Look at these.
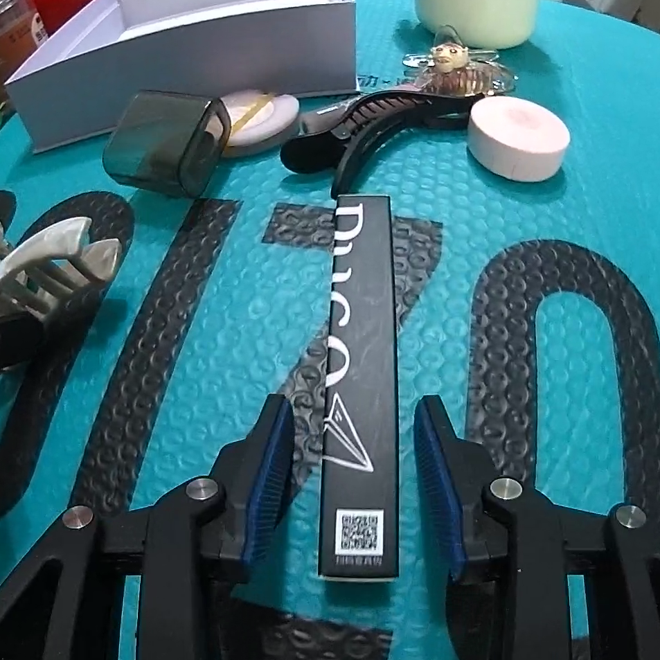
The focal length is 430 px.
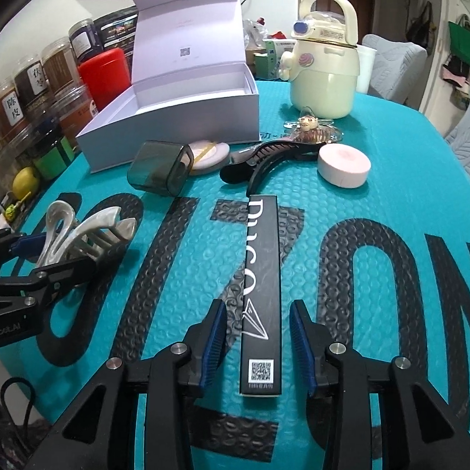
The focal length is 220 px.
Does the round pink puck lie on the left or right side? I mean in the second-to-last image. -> right
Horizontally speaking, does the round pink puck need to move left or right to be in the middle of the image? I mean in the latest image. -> left
